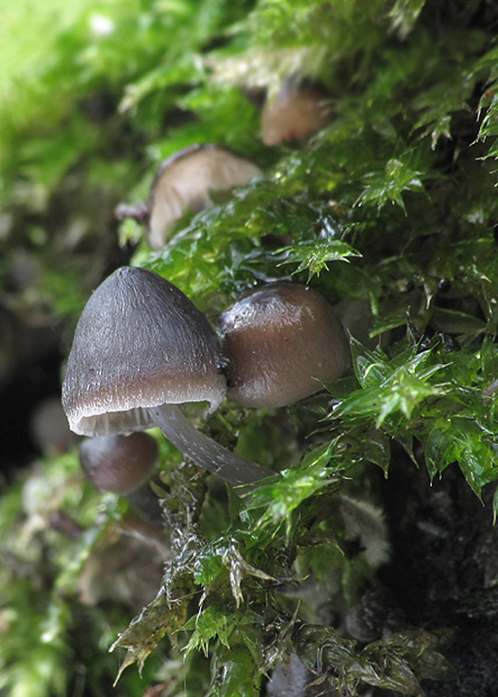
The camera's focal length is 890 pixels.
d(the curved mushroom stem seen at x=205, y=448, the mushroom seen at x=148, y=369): 13 millimeters.
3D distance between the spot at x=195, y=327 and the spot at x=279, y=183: 23 millimeters.
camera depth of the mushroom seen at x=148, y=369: 78 millimeters.
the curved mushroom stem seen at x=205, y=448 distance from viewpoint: 88 millimeters.
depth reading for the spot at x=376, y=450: 80 millimeters.
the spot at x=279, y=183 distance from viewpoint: 96 millimeters.
